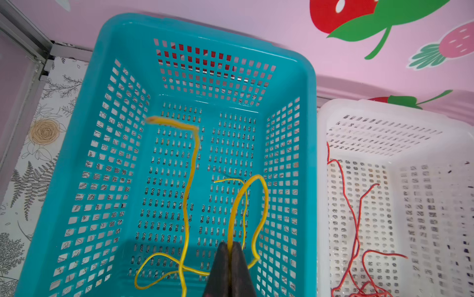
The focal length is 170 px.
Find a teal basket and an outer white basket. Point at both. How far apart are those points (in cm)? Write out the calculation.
Teal basket: at (211, 78), depth ≈ 25.8 cm
Outer white basket: at (402, 147), depth ≈ 29.7 cm
Offset in the image plane ≈ 35.3 cm
Depth offset = 29.7 − 25.8 = 3.9 cm
Straight-line distance = √(offset in the image plane² + depth offset²) = √(35.3² + 3.9²) = 35.5 cm
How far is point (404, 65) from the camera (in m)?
0.272
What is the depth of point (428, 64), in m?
0.267
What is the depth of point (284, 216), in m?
0.210
